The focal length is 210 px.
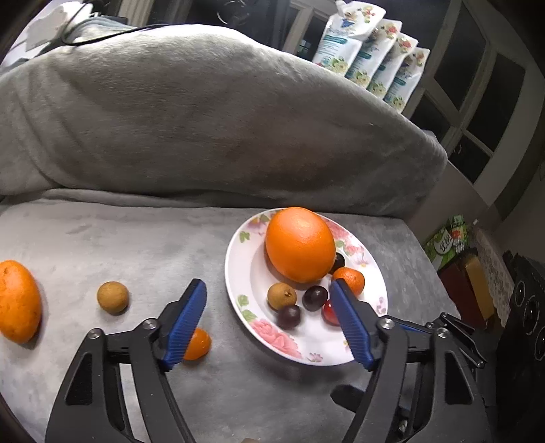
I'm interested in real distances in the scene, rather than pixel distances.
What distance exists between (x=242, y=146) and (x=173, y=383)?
224 mm

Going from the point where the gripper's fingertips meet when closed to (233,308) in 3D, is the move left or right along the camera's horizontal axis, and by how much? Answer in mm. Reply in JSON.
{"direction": "left", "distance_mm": 32}

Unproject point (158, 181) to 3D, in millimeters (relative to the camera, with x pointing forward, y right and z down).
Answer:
(210, -125, -51)

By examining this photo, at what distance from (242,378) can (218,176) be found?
7.90 inches

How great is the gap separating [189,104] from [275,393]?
25.8cm

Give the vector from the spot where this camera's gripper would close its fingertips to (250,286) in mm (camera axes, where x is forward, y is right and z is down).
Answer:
(52, -16, 19)

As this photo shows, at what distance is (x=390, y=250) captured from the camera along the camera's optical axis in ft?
1.035

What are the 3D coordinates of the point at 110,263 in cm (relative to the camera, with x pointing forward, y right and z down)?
(15.9, -15.4, 3.6)

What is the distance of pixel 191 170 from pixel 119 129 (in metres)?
0.092

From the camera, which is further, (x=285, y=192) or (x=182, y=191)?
(x=285, y=192)

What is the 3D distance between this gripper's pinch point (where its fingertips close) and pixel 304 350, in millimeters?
72

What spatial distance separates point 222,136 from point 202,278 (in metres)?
0.137

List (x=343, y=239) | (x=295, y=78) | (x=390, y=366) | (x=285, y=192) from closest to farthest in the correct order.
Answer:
(x=390, y=366), (x=295, y=78), (x=343, y=239), (x=285, y=192)

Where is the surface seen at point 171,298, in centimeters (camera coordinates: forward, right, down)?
(16.3, -8.6, 6.3)

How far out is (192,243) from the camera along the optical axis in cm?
21.0

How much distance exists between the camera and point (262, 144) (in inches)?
8.11

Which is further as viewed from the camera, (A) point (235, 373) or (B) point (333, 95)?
(B) point (333, 95)

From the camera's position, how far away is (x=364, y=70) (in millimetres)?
318

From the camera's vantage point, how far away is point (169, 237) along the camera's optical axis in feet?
0.670

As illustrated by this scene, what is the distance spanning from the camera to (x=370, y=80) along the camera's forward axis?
0.327 meters

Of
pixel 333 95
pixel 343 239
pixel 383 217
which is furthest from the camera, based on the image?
pixel 383 217

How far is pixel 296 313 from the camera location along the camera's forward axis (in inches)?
6.52

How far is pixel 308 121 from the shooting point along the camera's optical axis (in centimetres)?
20.1

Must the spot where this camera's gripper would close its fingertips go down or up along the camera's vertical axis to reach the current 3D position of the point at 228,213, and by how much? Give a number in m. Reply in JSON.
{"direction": "up", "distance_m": 0.050}

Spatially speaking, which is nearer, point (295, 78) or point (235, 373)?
point (235, 373)

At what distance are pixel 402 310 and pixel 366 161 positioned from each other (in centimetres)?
22.0

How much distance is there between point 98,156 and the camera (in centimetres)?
16.0
